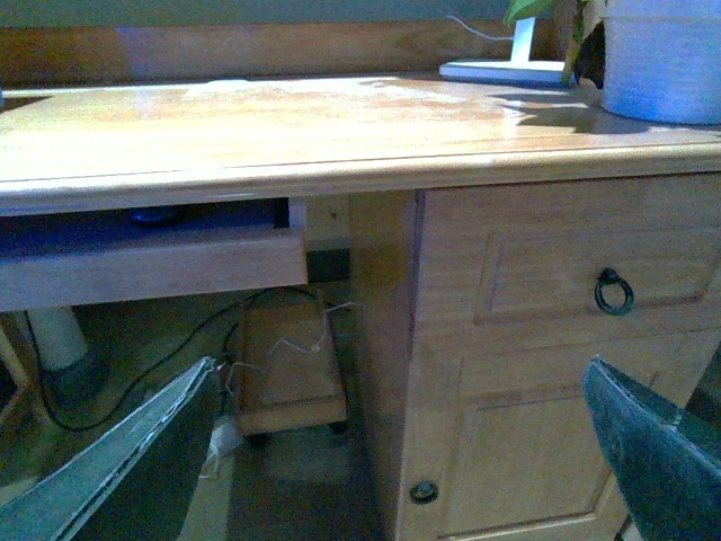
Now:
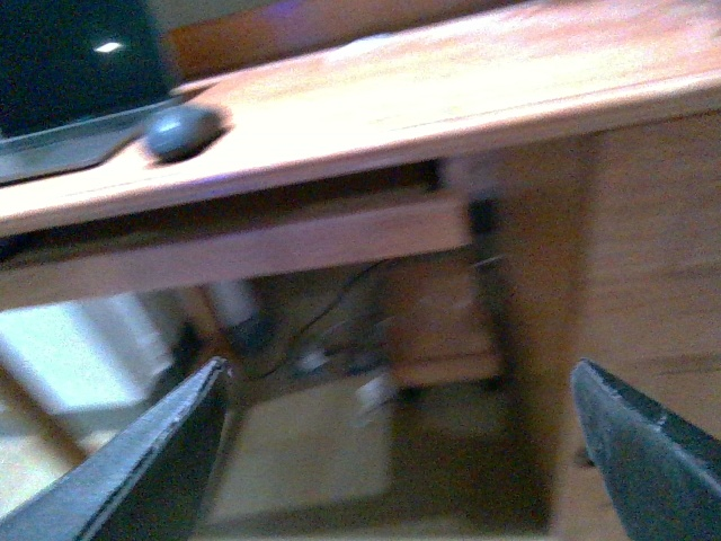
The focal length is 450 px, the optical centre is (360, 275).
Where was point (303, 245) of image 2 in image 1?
[134, 274]
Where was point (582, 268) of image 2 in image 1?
[412, 312]
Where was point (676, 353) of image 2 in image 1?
[488, 390]
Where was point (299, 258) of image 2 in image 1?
[128, 288]
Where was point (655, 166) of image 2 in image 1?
[467, 224]
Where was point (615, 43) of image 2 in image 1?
[441, 120]
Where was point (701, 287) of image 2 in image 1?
[505, 332]
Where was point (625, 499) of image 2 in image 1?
on the gripper
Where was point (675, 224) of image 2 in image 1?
[484, 276]
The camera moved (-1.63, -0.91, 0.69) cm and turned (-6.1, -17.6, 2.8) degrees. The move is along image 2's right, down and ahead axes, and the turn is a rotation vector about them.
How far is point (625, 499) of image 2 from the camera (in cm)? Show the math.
Match in image 1: it moves with the camera, so can't triangulate
Depth by eye ≈ 8.4 cm
